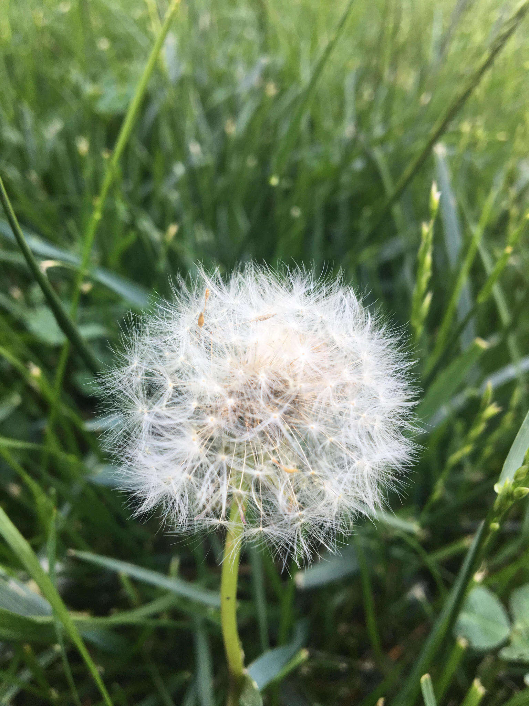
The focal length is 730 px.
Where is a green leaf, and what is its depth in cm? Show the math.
Position in the image: (152, 578)
Edges: (70, 550), (218, 601)
Apparent size = √((218 - 70)² + (601 - 550)²) = 157 px
Real size ≈ 2.7 cm
Depth = focal length · real size / apparent size = 730 · 2.7 / 157 = 12.6 cm
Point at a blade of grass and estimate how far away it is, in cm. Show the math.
Position in the image: (453, 237)
Edges: (439, 142), (469, 343)
Apparent size = √((469 - 439)² + (343 - 142)²) = 203 px
Real size ≈ 4.7 cm
Depth = focal length · real size / apparent size = 730 · 4.7 / 203 = 16.9 cm
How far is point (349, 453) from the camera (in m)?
0.11
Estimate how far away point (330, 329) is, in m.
0.12
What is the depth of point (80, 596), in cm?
14.6
